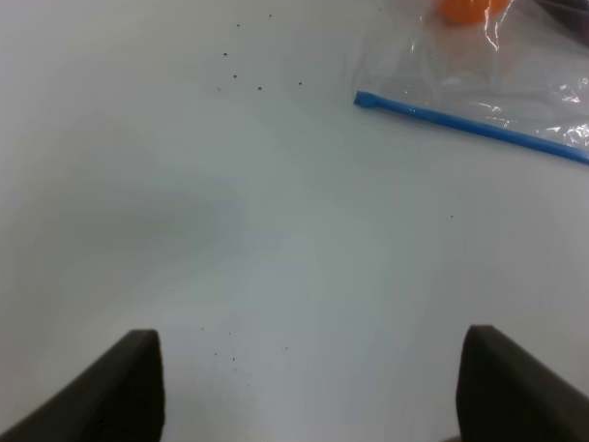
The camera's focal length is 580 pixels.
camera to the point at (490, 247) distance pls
40.9 centimeters
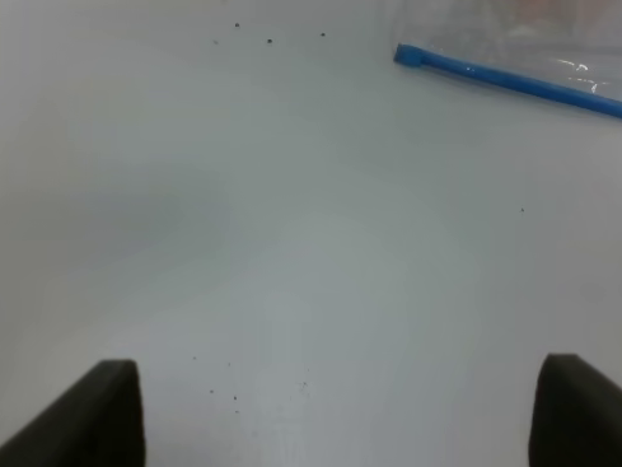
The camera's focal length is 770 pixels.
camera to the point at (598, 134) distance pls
44.8 centimeters
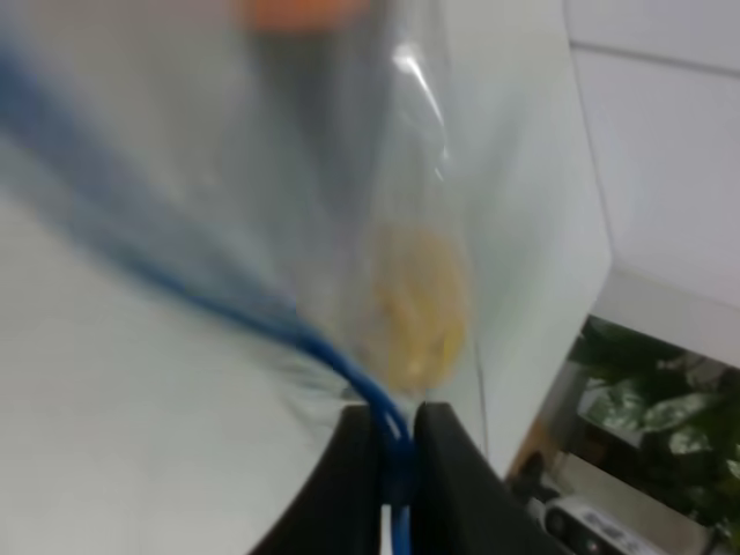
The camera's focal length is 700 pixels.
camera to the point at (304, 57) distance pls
24.0 centimeters
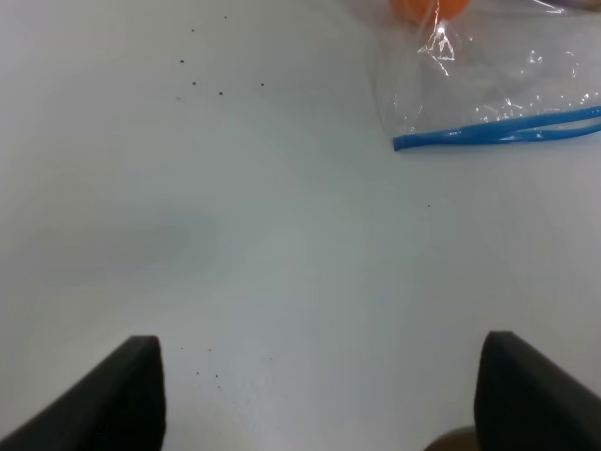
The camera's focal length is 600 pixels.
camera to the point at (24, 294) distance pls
38.1 centimeters
